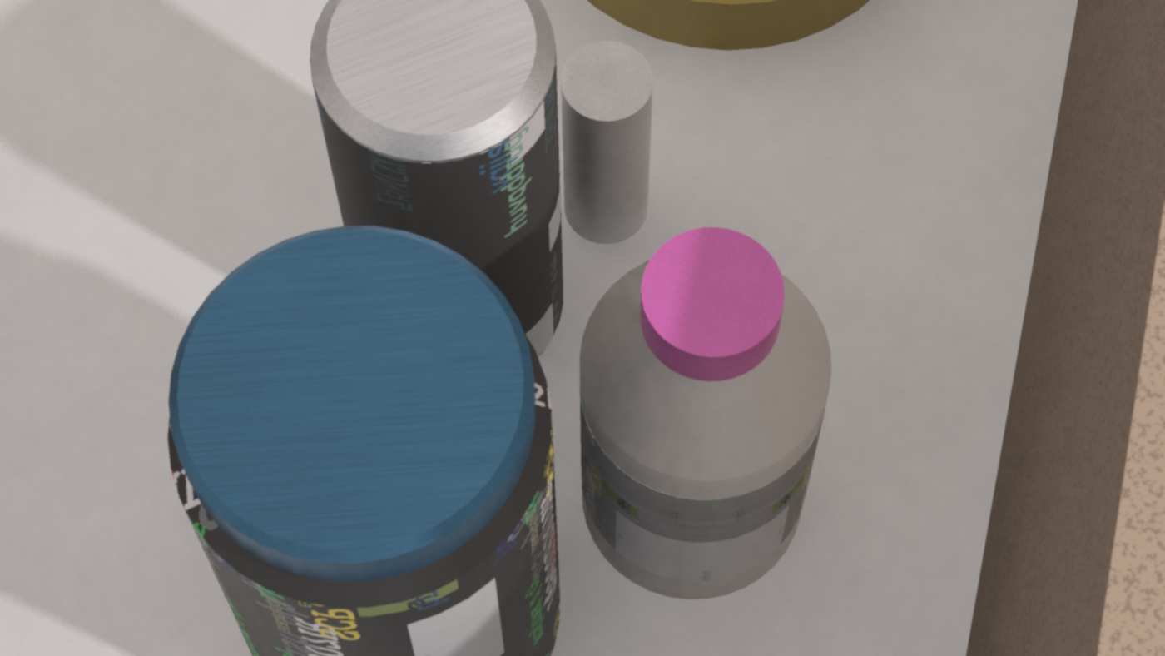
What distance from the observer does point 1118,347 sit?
1.378 feet

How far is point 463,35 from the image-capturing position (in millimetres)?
513

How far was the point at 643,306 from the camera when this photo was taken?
499 mm

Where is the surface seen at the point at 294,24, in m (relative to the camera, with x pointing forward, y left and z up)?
(0.670, 0.080, 0.085)

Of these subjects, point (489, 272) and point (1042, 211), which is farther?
point (1042, 211)

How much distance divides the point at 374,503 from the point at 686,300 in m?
0.09

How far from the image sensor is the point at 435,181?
1.687ft

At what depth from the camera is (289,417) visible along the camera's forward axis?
463mm

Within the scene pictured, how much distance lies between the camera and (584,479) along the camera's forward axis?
583 millimetres

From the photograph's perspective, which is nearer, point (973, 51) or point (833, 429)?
point (833, 429)

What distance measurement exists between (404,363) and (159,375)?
0.580 ft

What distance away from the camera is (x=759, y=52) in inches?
26.22

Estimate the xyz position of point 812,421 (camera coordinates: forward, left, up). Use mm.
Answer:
(528, -51, -21)

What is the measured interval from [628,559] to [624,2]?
0.16 meters

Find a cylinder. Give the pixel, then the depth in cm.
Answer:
(606, 140), 58.9 cm

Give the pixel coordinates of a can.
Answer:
[450,135]

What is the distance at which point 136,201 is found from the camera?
648 mm

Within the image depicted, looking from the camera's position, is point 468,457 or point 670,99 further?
point 670,99

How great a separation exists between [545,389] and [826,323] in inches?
6.43
